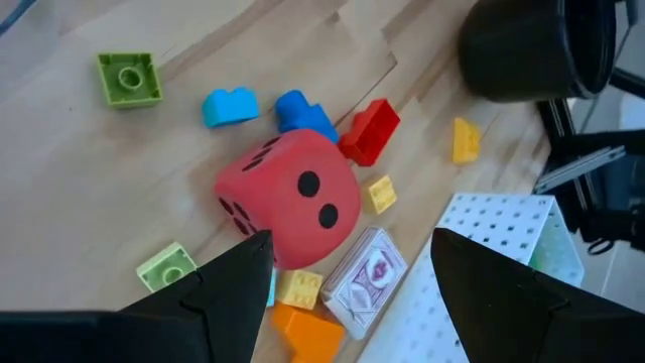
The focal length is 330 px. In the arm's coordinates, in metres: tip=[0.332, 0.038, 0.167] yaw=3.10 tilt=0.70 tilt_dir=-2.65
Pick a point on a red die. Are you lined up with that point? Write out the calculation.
Red die: at (289, 205)
Going straight down, the gripper lands at: (204, 206)
Gap right in the image ≈ 0.032 m
Gap up in the image ≈ 0.004 m
Image right, in the arm's axes = (cos(yaw), sin(yaw)) = (cos(3.10), sin(3.10)) = (-0.999, 0.042)
Image up, in the arm's axes = (-sin(yaw), cos(yaw)) = (-0.042, -0.999)
Move = gap right × image right + gap up × image up = 0.032 × (-0.999, 0.042) + 0.004 × (-0.042, -0.999) = (-0.032, -0.003) m
Goal = tip + move = (0.332, 0.038) + (-0.032, -0.003) = (0.300, 0.035) m
Length of the move = √((-0.032)² + (-0.003)²) = 0.032 m
Lined up (within 0.02 m)? 0.032 ≥ 0.02, so no
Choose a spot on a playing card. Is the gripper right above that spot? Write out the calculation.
Playing card: at (364, 280)
Going straight down, the gripper lands at: (204, 206)
Gap right in the image ≈ 0.153 m
Gap up in the image ≈ -0.083 m
Image right, in the arm's axes = (cos(yaw), sin(yaw)) = (cos(3.10), sin(3.10)) = (-0.999, 0.042)
Image up, in the arm's axes = (-sin(yaw), cos(yaw)) = (-0.042, -0.999)
Move = gap right × image right + gap up × image up = 0.153 × (-0.999, 0.042) + (-0.083) × (-0.042, -0.999) = (-0.149, 0.089) m
Goal = tip + move = (0.332, 0.038) + (-0.149, 0.089) = (0.183, 0.127) m
Length of the move = √((-0.149)² + 0.089²) = 0.174 m
Lined up (within 0.02 m)? 0.174 ≥ 0.02, so no
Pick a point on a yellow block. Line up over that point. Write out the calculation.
Yellow block: at (301, 288)
Going straight down, the gripper lands at: (204, 206)
Gap right in the image ≈ 0.078 m
Gap up in the image ≈ -0.076 m
Image right, in the arm's axes = (cos(yaw), sin(yaw)) = (cos(3.10), sin(3.10)) = (-0.999, 0.042)
Image up, in the arm's axes = (-sin(yaw), cos(yaw)) = (-0.042, -0.999)
Move = gap right × image right + gap up × image up = 0.078 × (-0.999, 0.042) + (-0.076) × (-0.042, -0.999) = (-0.075, 0.079) m
Goal = tip + move = (0.332, 0.038) + (-0.075, 0.079) = (0.257, 0.117) m
Length of the move = √((-0.075)² + 0.079²) = 0.109 m
Already lined up (within 0.02 m)? 0.109 ≥ 0.02, so no
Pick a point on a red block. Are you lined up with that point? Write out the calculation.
Red block: at (369, 128)
Going straight down, the gripper lands at: (204, 206)
Gap right in the image ≈ 0.143 m
Gap up in the image ≈ 0.069 m
Image right, in the arm's axes = (cos(yaw), sin(yaw)) = (cos(3.10), sin(3.10)) = (-0.999, 0.042)
Image up, in the arm's axes = (-sin(yaw), cos(yaw)) = (-0.042, -0.999)
Move = gap right × image right + gap up × image up = 0.143 × (-0.999, 0.042) + 0.069 × (-0.042, -0.999) = (-0.146, -0.063) m
Goal = tip + move = (0.332, 0.038) + (-0.146, -0.063) = (0.186, -0.025) m
Length of the move = √((-0.146)² + (-0.063)²) = 0.159 m
Lined up (within 0.02 m)? 0.159 ≥ 0.02, so no
